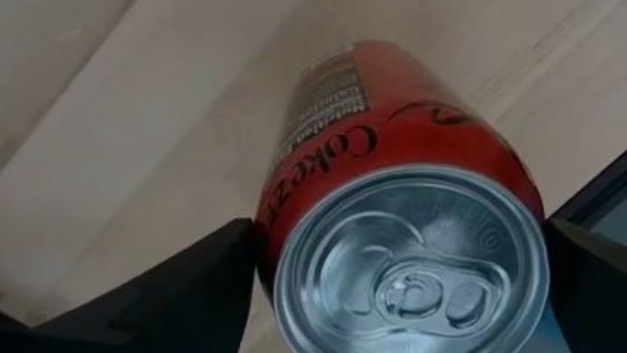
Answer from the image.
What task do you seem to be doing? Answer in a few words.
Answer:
Grasping a soda can
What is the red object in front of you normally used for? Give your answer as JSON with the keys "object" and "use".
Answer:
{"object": "red can", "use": "holding a soft drink"}
Is it more than 37 centimetres from the camera to the spot at pixel (x=33, y=234)? (Y/N)
Answer:
N
Q: distance between the red cola can at (x=399, y=254) and the spot at pixel (x=549, y=261)?
Answer:
I get 3.1 centimetres.
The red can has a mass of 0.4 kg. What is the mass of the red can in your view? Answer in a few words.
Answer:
0.4 kg
Which is the far one, the red cola can at (x=399, y=254) or the spot at pixel (x=227, y=58)?
Answer:
I think the spot at pixel (x=227, y=58).
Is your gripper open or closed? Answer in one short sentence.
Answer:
It is partly open, with its fingers on either side of the can.
